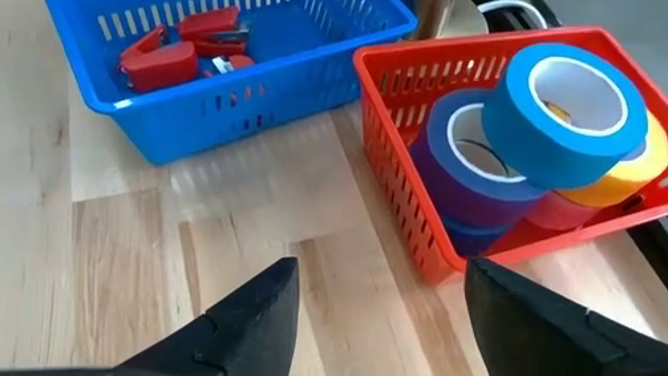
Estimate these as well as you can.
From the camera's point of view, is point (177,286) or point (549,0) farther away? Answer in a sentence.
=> Of the two, point (549,0) and point (177,286), the farther is point (549,0).
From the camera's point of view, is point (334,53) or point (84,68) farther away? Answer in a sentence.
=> Of the two, point (84,68) and point (334,53), the farther is point (334,53).
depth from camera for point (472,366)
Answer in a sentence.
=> Point (472,366) is at a depth of 18.4 cm.
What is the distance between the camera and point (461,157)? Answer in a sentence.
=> The distance from the camera to point (461,157) is 17.8 cm.
